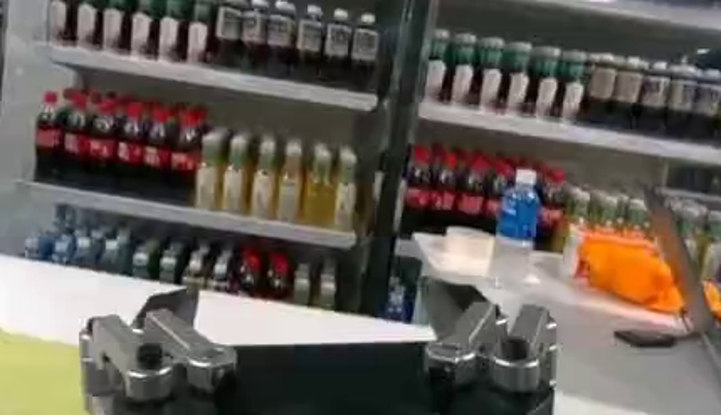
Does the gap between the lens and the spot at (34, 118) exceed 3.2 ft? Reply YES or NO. YES.
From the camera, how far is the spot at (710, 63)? 5.3 ft.
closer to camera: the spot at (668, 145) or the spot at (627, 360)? The spot at (627, 360).
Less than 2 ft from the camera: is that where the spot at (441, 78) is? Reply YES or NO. NO.
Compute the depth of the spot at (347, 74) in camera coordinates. 4.7 ft.
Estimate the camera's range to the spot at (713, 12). 5.0 ft.
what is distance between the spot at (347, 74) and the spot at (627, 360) 3.1 ft.
